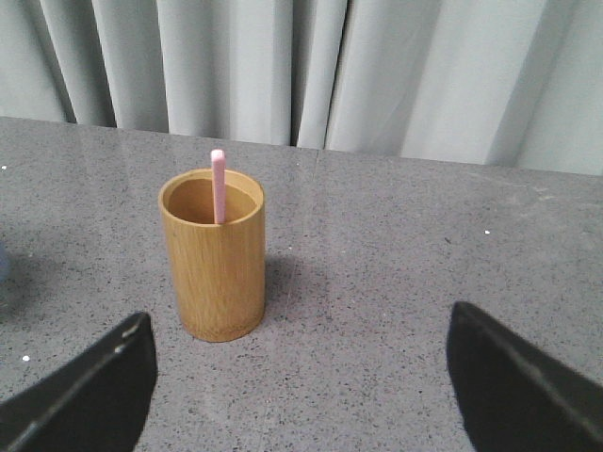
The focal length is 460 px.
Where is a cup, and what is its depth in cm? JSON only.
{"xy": [217, 259], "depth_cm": 34.4}
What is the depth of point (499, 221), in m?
0.571
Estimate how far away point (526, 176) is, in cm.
66.2
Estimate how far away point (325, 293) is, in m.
0.460
